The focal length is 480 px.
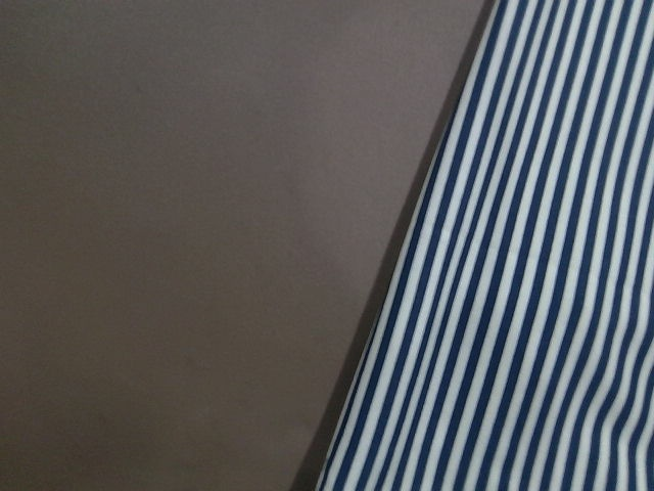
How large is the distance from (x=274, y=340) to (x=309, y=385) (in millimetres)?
20

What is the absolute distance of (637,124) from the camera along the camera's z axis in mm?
164

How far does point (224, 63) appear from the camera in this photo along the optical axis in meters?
0.17

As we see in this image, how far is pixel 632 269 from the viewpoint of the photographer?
0.16m

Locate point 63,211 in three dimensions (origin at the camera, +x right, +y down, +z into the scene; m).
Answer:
(-0.093, -0.013, 0.167)

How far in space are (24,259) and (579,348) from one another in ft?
0.64

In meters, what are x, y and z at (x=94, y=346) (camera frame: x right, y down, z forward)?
(-0.082, 0.034, 0.166)

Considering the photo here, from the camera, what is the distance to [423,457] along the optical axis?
0.16 m

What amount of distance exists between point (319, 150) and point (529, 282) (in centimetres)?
8.6

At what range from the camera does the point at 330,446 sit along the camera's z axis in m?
0.17

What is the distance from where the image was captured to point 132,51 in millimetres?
167

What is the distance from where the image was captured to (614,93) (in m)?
0.17

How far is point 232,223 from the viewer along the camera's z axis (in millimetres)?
166

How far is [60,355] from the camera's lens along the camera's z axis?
0.17 m

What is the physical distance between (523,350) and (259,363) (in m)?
0.09

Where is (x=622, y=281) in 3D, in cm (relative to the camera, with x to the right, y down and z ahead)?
(10.1, 1.1, 16.2)

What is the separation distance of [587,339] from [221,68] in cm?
15.7

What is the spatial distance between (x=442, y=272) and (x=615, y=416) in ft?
0.25
